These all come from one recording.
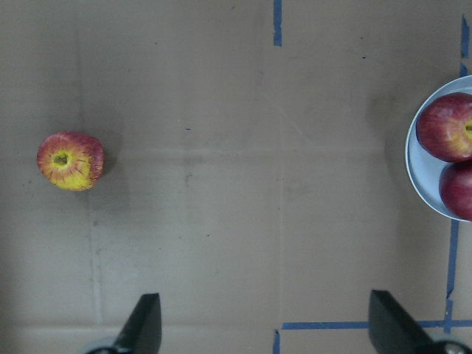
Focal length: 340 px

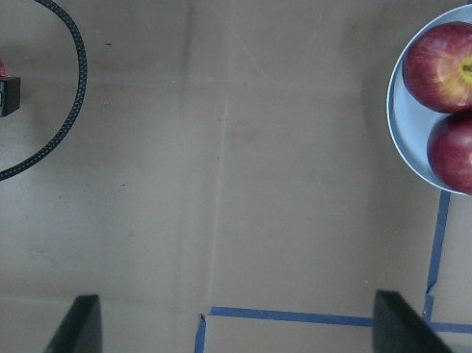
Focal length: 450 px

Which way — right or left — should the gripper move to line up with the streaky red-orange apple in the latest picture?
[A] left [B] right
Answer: [B] right
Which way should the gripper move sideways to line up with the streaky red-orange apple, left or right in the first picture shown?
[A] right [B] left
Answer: [B] left
